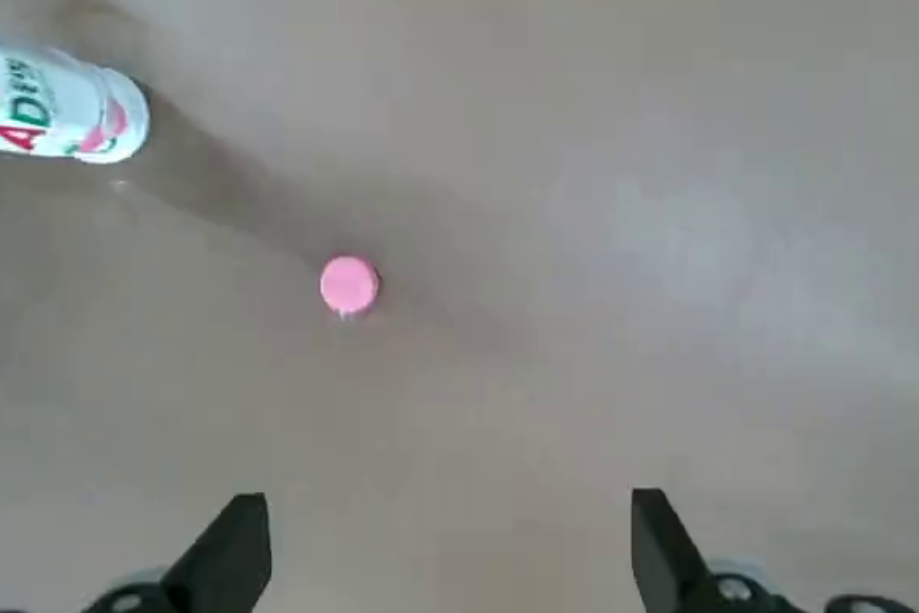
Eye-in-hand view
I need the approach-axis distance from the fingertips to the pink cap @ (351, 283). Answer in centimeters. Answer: 28.0 cm.
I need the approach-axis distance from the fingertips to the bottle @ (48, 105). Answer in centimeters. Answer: 20.7 cm.
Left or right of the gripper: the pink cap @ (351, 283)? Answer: Should be left.
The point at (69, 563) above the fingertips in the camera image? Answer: No.
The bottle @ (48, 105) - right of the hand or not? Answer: no
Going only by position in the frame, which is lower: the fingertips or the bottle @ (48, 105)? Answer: In the frame, the fingertips appear lower than the bottle @ (48, 105).
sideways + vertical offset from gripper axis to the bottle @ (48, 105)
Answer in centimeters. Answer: Move 24.4 cm to the left and 13.0 cm up.
